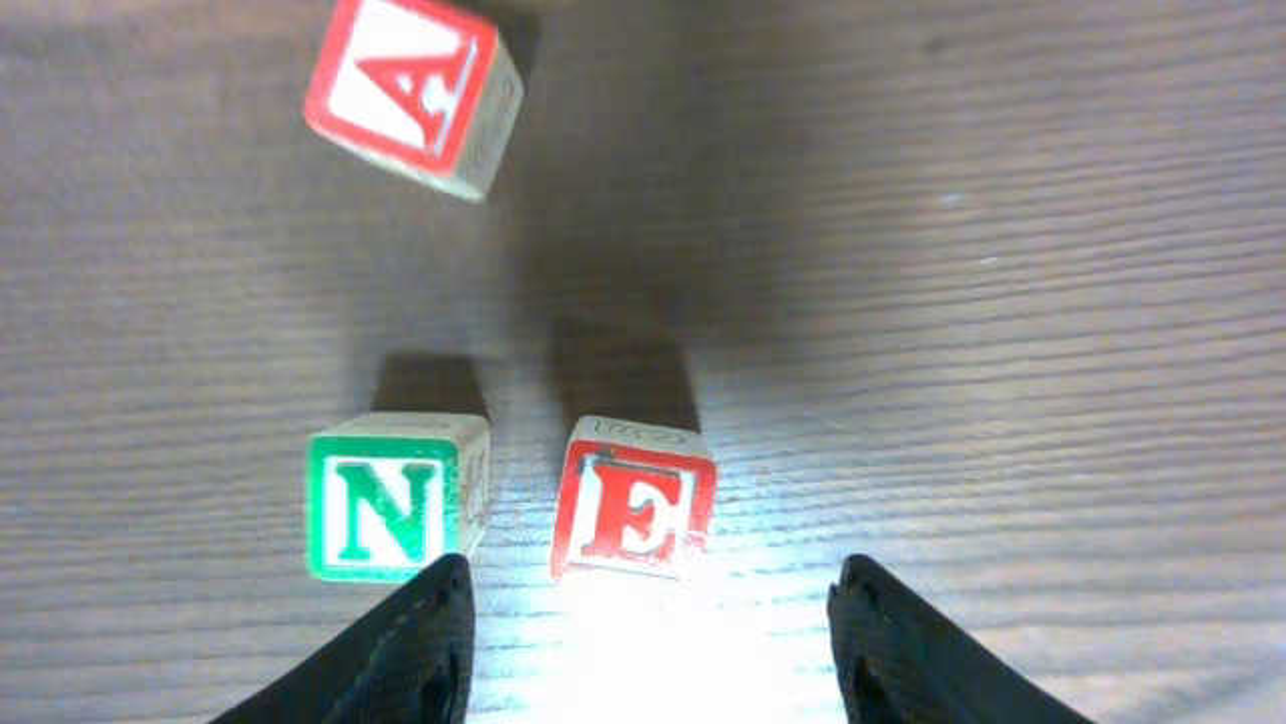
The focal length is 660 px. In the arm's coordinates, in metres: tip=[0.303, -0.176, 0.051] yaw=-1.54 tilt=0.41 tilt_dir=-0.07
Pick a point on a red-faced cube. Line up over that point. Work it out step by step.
Red-faced cube: at (635, 499)
Where the gripper would land: (635, 525)
Offset right in the picture ≈ -0.001 m
Offset up in the picture ≈ 0.005 m
Picture right, in the arm's axes = (cos(yaw), sin(yaw)) = (cos(-1.54), sin(-1.54)) = (0.031, -1.000)
Picture up, in the arm's axes = (-sin(yaw), cos(yaw)) = (1.000, 0.031)
Move = offset right × picture right + offset up × picture up = -0.001 × (0.031, -1.000) + 0.005 × (1.000, 0.031) = (0.005, 0.001) m
Target = tip + move = (0.303, -0.176) + (0.005, 0.001) = (0.308, -0.175) m
Distance to move = √(0.005² + 0.001²) = 0.005 m
Lined up before moving (within 0.02 m)? 0.005 < 0.02, so yes
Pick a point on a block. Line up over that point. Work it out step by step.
Block: at (398, 463)
Where the gripper would land: (635, 525)
Offset right in the picture ≈ -0.047 m
Offset up in the picture ≈ 0.012 m
Picture right, in the arm's axes = (cos(yaw), sin(yaw)) = (cos(-1.54), sin(-1.54)) = (0.031, -1.000)
Picture up, in the arm's axes = (-sin(yaw), cos(yaw)) = (1.000, 0.031)
Move = offset right × picture right + offset up × picture up = -0.047 × (0.031, -1.000) + 0.012 × (1.000, 0.031) = (0.011, 0.047) m
Target = tip + move = (0.303, -0.176) + (0.011, 0.047) = (0.314, -0.129) m
Distance to move = √(0.011² + 0.047²) = 0.048 m
Lined up before moving (within 0.02 m)? 0.048 ≥ 0.02, so no
